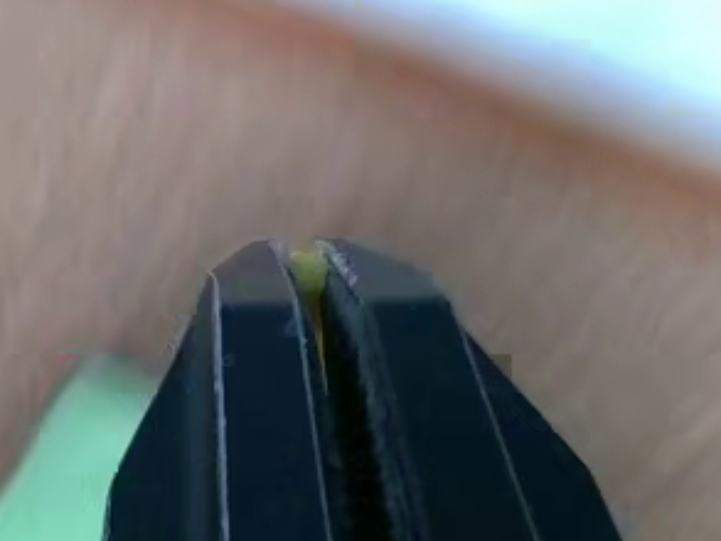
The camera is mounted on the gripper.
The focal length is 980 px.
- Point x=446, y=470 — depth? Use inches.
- 2.7 inches.
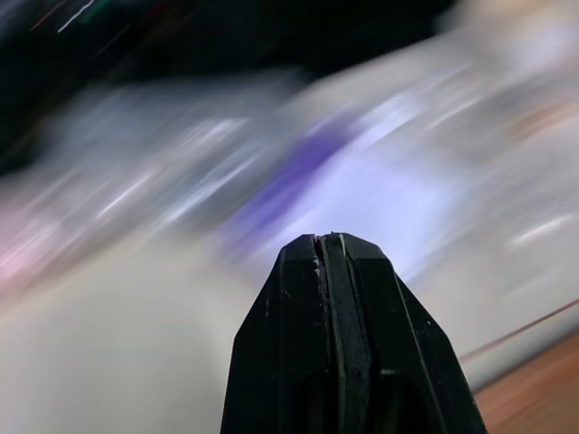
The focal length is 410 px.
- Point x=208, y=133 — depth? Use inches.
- 15.6 inches.
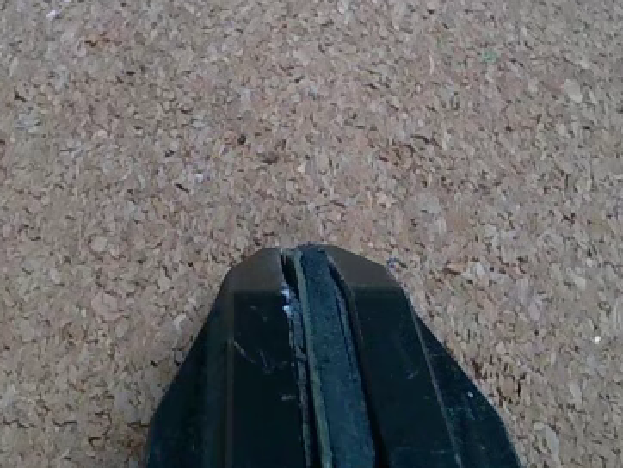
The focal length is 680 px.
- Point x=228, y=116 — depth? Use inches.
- 4.7 inches.
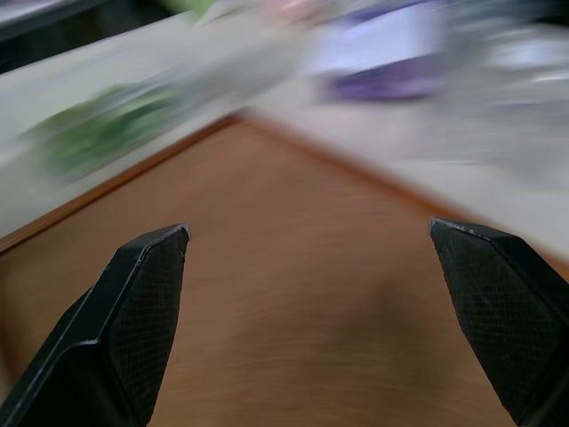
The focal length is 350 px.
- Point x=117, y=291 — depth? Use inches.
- 2.5 inches.
